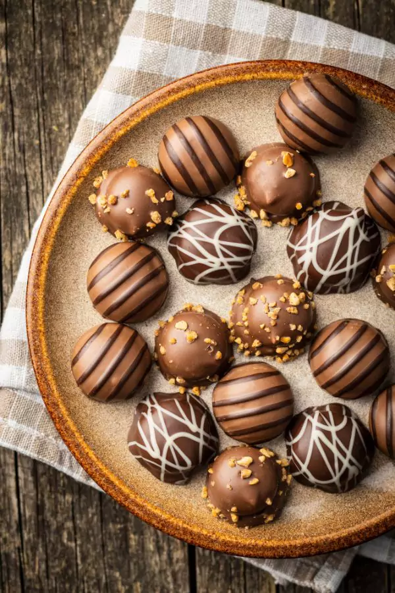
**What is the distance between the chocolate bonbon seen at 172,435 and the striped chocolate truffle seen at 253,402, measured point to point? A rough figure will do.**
3 cm

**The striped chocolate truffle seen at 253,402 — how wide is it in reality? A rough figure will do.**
3 cm

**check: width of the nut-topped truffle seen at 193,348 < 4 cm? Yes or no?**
Yes

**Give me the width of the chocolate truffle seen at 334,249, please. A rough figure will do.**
3 cm

